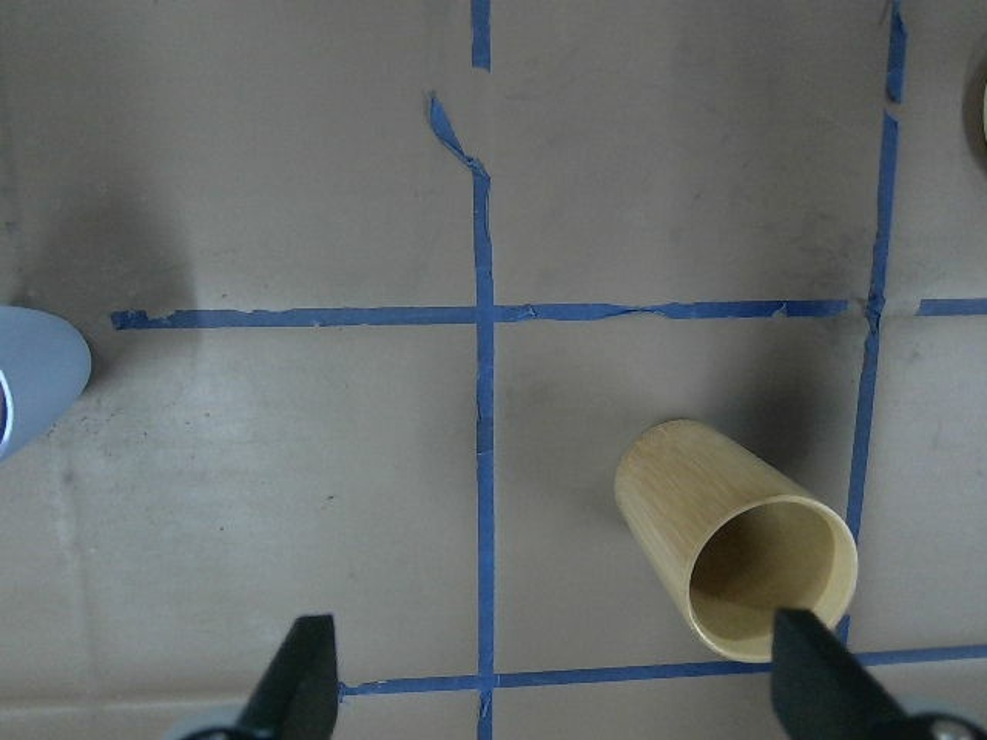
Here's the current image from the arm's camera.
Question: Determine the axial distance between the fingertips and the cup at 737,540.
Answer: Roughly 25.5 centimeters

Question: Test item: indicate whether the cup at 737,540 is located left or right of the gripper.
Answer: Right

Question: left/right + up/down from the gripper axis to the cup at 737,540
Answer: Right: 12.9 centimeters; down: 6.6 centimeters

